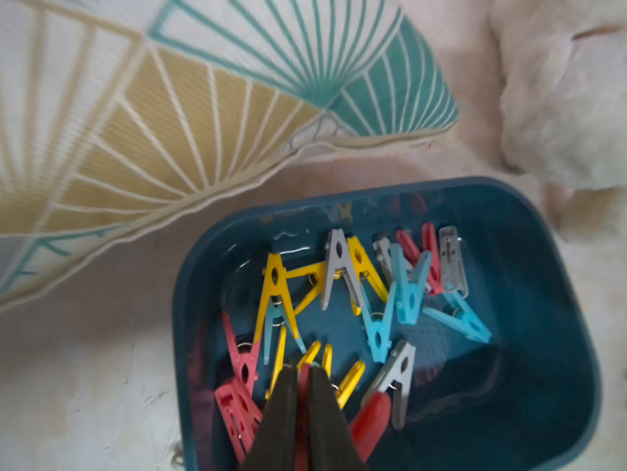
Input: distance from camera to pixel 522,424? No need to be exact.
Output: roughly 19 centimeters
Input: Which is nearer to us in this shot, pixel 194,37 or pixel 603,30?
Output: pixel 194,37
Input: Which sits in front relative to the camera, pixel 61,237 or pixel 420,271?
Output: pixel 61,237
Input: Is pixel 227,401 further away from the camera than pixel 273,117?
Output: yes
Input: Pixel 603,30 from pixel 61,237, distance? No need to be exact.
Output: roughly 37 centimeters
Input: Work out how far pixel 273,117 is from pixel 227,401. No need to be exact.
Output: roughly 16 centimeters
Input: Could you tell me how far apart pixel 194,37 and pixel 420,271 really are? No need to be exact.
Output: roughly 20 centimeters
